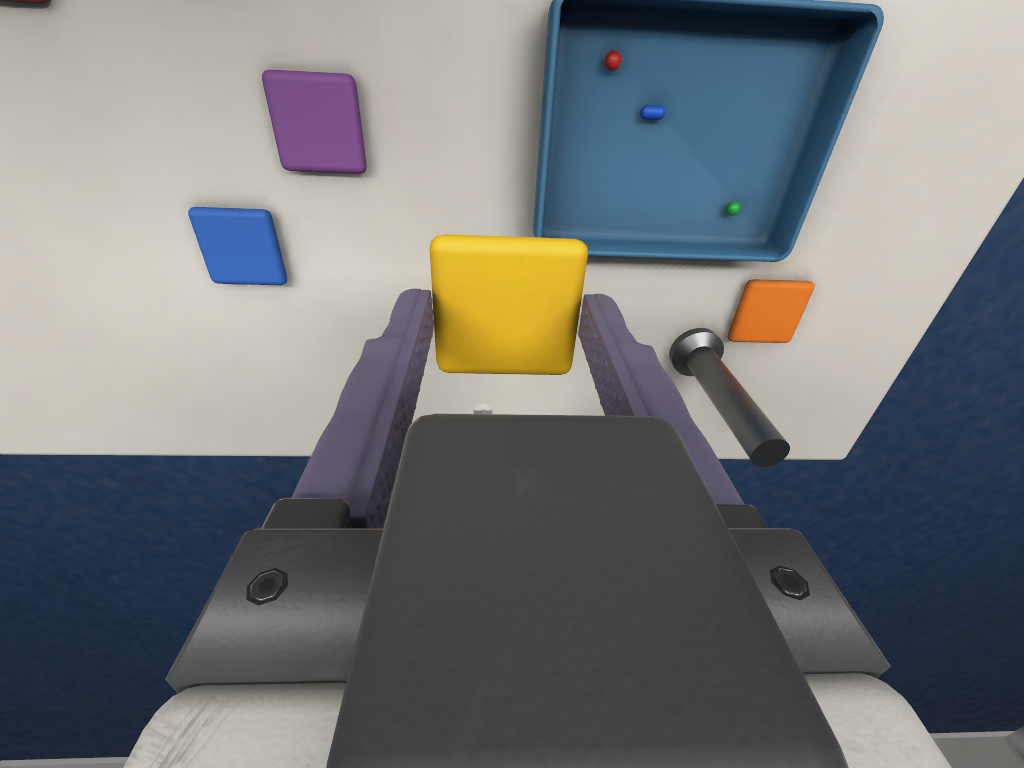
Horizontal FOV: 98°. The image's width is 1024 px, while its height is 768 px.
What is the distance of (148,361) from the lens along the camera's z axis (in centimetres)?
37.9

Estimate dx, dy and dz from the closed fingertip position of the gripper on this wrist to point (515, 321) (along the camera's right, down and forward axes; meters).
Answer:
(0.003, 0.004, -0.001)

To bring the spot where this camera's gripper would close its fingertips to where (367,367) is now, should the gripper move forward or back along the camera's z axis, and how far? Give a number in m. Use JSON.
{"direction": "back", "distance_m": 0.051}

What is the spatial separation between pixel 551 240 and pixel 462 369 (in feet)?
0.195

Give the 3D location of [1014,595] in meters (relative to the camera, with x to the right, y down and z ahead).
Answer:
(2.365, 0.995, 2.108)

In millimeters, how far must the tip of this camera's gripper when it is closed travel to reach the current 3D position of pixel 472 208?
183

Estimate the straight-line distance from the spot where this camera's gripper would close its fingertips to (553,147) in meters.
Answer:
0.184

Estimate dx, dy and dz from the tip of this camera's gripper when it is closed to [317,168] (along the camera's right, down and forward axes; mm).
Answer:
(-125, -114, 125)

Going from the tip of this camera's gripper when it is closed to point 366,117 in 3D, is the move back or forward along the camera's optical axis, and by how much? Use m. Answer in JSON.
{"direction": "forward", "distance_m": 0.118}

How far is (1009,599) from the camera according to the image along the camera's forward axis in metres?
2.127

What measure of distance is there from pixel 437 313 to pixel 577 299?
5.1 centimetres

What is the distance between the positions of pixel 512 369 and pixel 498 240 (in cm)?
5.1

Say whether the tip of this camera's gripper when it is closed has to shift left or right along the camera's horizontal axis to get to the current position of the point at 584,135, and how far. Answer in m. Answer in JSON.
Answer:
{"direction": "right", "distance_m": 0.049}

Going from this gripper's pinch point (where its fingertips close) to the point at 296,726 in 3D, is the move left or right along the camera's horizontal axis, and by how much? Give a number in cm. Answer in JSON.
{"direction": "left", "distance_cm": 1.9}

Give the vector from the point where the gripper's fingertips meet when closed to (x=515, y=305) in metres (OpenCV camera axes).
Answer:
(0.003, -0.002, -0.005)

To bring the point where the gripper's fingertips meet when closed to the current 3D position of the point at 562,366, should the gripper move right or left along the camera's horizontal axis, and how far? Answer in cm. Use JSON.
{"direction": "right", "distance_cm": 2.2}

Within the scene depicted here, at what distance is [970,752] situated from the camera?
10.273 feet

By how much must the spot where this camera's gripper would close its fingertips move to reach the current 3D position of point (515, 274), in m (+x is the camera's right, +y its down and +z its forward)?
(0.003, -0.011, -0.011)

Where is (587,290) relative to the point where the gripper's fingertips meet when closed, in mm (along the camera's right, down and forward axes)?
(62, -48, 190)

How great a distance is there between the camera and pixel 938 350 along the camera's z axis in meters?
1.305
